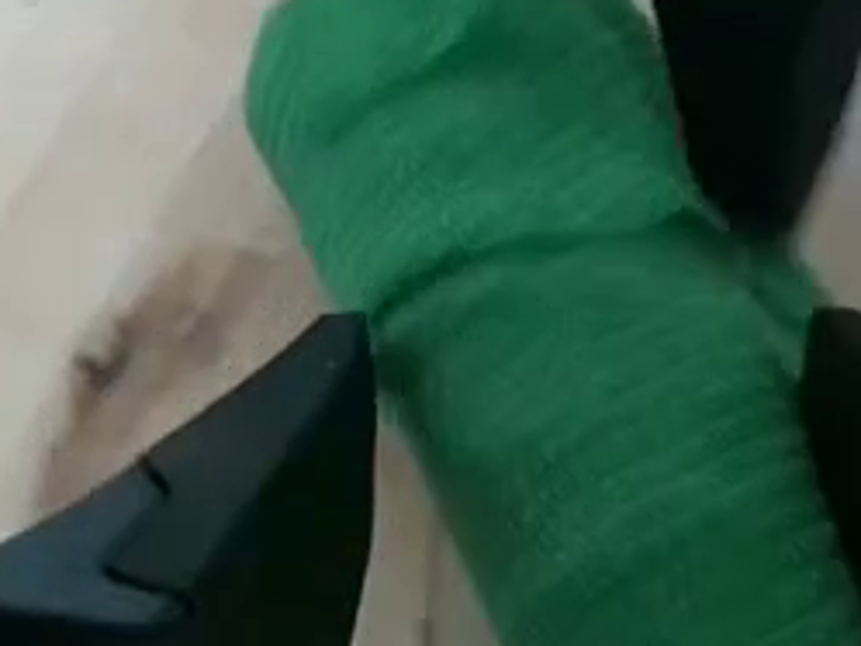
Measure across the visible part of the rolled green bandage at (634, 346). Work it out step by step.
Physical size ≈ 4.4 cm
Edges: (415, 455), (796, 267)
Size in the image = sqrt((796 - 415)^2 + (455 - 267)^2) = 425 px
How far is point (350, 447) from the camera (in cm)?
9.8
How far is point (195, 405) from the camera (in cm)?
13.8
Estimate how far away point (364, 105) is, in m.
0.117
